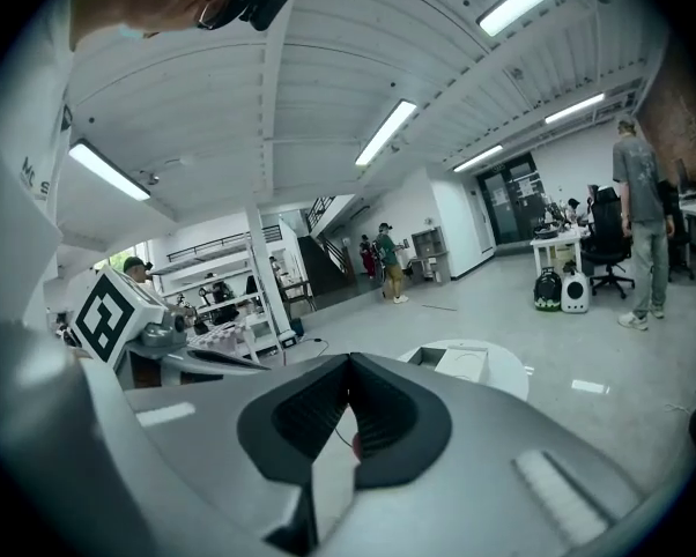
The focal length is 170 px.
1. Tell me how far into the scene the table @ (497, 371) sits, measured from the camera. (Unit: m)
0.43 meters.
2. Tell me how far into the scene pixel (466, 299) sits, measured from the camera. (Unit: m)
2.40 meters.
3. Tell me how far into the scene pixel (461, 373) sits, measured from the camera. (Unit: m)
0.42 meters.
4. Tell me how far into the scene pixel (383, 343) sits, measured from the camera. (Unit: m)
2.07 meters.
